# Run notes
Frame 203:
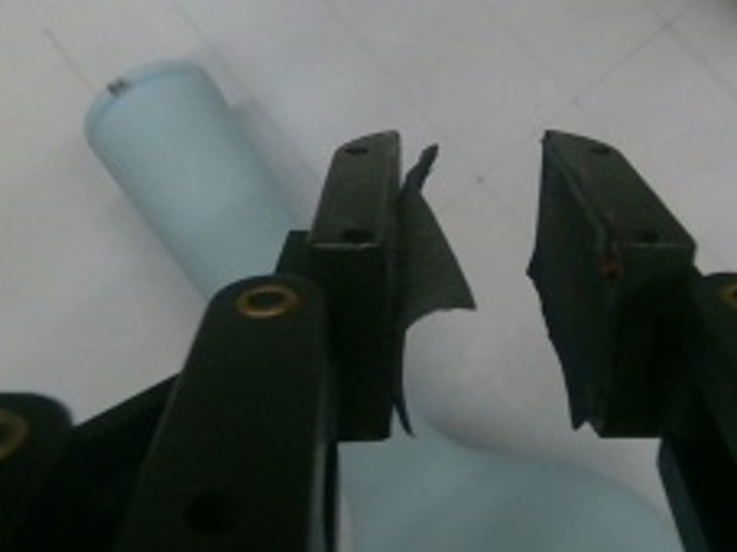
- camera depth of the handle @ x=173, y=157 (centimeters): 14.9
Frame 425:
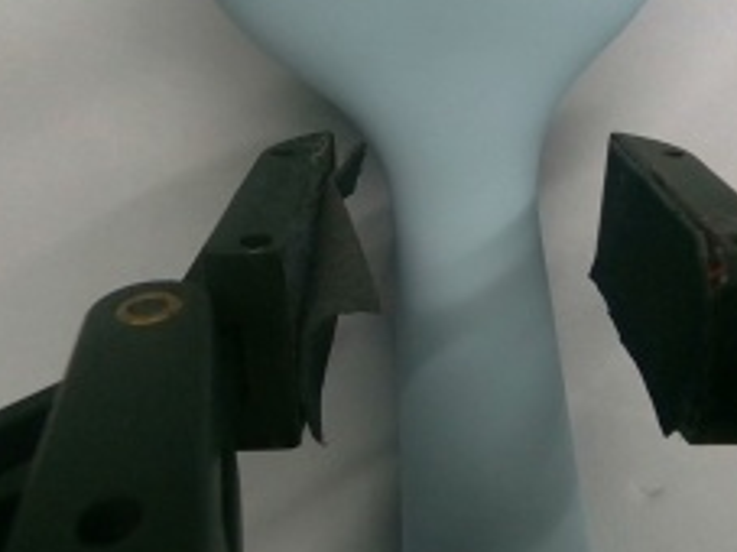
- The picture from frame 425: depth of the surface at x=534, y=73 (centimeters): 8.8
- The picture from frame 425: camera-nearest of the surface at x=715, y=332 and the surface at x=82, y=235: surface at x=715, y=332
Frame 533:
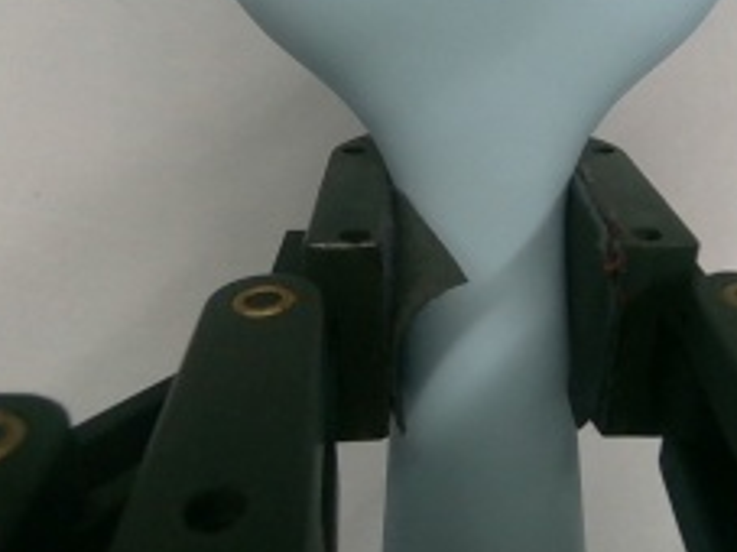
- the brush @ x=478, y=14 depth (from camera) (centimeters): 7.4
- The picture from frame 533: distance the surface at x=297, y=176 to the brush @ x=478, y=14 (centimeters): 9.4
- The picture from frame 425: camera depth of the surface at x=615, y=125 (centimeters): 12.2
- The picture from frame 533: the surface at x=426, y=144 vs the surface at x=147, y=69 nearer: surface at x=426, y=144
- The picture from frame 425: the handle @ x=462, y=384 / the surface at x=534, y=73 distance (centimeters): 4.1
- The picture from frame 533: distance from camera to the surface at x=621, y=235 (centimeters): 7.4
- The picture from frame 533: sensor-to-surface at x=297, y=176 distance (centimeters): 16.3
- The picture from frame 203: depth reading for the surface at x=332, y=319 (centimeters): 8.5
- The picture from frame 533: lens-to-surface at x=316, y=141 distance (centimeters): 16.4
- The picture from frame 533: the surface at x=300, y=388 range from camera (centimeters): 6.2
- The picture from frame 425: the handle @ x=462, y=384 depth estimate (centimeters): 9.2
